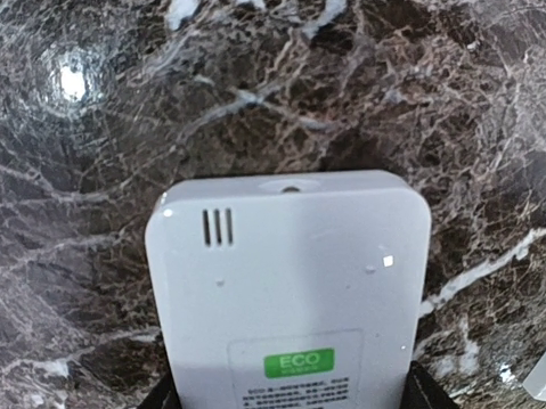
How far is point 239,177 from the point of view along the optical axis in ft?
0.27

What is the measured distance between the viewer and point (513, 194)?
9.1 centimetres

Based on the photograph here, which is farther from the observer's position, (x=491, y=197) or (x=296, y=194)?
(x=491, y=197)

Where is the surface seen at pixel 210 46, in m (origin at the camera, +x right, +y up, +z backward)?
(-0.013, 0.031, -0.073)

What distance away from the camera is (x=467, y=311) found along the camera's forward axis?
0.10 meters

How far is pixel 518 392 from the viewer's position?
12.0 cm

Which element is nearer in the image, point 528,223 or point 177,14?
point 177,14

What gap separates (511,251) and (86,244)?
0.367ft

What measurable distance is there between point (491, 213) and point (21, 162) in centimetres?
11.6

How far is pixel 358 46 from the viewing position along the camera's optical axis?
0.08 meters

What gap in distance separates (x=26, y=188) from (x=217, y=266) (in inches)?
1.93

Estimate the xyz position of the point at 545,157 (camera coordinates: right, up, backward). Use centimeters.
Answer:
(7.5, 1.2, -8.9)

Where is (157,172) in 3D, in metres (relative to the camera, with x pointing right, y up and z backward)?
(-0.024, 0.007, -0.080)

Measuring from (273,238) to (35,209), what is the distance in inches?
2.21

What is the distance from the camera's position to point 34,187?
78 mm

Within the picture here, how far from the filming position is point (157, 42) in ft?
0.23

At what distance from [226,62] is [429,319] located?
0.278ft

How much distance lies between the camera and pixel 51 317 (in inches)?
3.50

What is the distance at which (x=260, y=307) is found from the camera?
7.4cm

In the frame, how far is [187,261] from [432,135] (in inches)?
2.36

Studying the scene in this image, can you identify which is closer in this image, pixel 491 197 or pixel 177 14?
pixel 177 14
